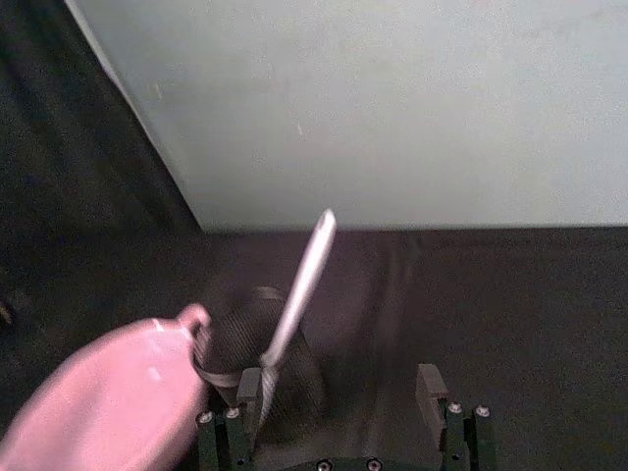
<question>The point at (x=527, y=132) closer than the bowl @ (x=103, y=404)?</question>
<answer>no</answer>
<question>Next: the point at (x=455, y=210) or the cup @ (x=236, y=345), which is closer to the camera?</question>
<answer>cup @ (x=236, y=345)</answer>
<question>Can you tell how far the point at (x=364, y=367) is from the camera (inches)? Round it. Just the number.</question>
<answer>15</answer>
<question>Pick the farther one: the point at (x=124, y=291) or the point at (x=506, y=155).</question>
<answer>point at (x=506, y=155)</answer>
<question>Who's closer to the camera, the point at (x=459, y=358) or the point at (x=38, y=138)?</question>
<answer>point at (x=459, y=358)</answer>
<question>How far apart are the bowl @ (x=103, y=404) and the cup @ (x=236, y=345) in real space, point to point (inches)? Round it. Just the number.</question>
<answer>6</answer>
